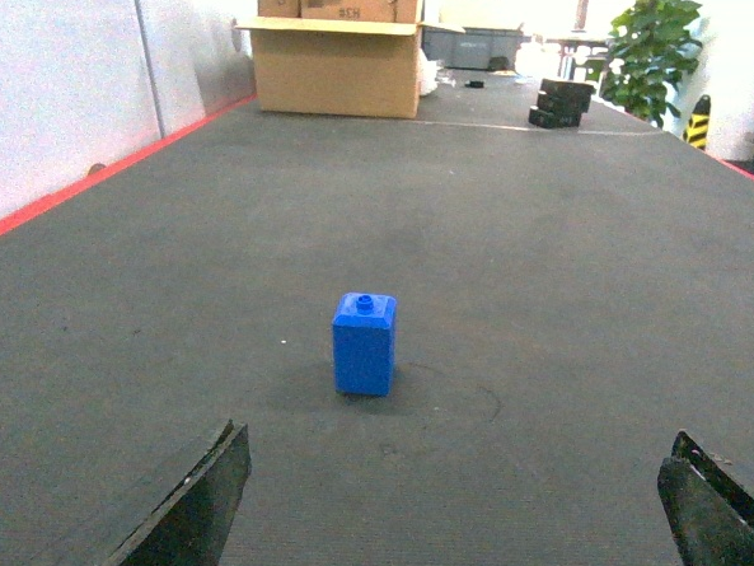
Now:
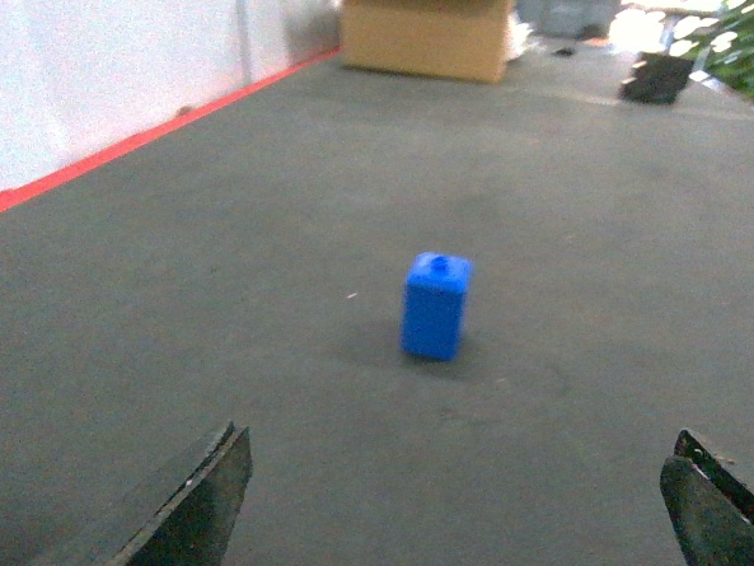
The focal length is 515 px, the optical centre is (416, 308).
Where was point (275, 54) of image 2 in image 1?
[189, 104]
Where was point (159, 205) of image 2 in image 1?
[74, 268]
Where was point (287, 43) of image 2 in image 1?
[201, 93]
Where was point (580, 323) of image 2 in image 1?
[507, 343]
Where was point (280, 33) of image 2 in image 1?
[193, 83]
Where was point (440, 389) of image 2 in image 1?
[377, 425]
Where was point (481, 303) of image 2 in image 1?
[411, 334]
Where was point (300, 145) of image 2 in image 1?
[221, 194]
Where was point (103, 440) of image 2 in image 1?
[23, 527]
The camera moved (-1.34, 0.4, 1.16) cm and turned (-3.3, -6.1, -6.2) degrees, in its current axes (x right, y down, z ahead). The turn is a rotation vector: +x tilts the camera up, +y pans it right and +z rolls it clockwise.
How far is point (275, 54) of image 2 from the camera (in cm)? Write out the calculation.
Same point in image 1: (189, 104)
Lens distortion: small
Without the rotation = (189, 104) rotated by (3.3, 6.1, 6.2) degrees = (271, 57)
Disparity in x = 271 − 275 = -4 px, too small to triangulate
Depth ≈ 131.8 cm
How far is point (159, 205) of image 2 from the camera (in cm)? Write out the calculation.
Same point in image 1: (74, 268)
Lens distortion: small
Without the rotation = (74, 268) rotated by (3.3, 6.1, 6.2) degrees = (153, 209)
Disparity in x = 153 − 159 = -6 px, too small to triangulate
Depth ≈ 62.7 cm
